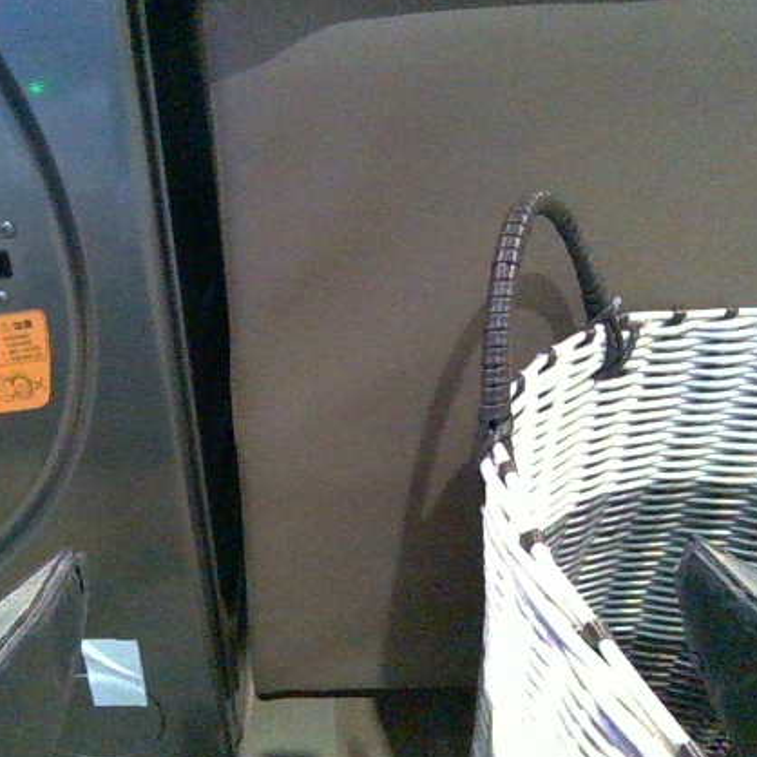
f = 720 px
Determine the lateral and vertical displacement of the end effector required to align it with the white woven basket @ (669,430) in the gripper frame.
Right: 8.3 in and down: 6.4 in
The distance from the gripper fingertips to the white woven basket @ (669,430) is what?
About 15.5 in
